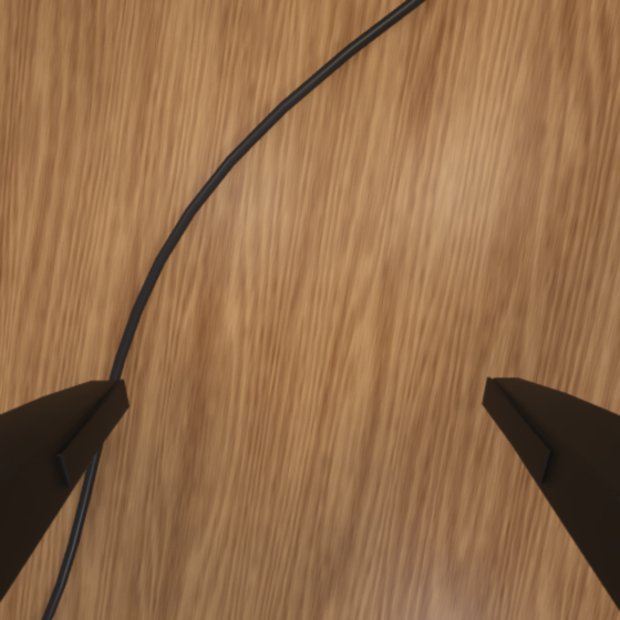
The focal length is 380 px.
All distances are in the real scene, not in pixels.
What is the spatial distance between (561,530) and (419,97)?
0.20 m

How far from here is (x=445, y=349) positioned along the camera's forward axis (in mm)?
165

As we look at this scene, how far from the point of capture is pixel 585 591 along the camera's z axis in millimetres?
167

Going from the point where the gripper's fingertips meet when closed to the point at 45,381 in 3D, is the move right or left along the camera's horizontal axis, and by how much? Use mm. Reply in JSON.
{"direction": "left", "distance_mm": 121}

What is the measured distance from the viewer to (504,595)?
169mm

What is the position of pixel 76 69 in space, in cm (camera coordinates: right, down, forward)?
(-10.3, -10.7, 16.8)

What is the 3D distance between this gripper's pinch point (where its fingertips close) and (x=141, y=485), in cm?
12.7

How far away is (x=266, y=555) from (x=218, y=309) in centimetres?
11.5

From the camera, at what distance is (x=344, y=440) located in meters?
0.17

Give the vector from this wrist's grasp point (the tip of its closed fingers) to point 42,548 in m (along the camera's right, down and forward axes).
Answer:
(-0.126, 0.093, 0.085)

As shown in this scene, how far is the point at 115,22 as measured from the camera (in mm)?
166

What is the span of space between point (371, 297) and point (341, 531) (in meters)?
0.11

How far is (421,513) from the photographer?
169 millimetres

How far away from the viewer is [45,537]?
17.9cm

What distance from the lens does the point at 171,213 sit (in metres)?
0.17

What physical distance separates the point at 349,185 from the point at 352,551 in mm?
163

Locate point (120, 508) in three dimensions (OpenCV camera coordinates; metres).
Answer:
(-0.088, 0.093, 0.177)

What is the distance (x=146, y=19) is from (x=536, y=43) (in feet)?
0.54

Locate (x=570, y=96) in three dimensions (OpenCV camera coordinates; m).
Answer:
(0.108, -0.088, 0.158)

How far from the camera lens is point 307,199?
0.543ft

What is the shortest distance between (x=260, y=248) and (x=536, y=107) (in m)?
0.13
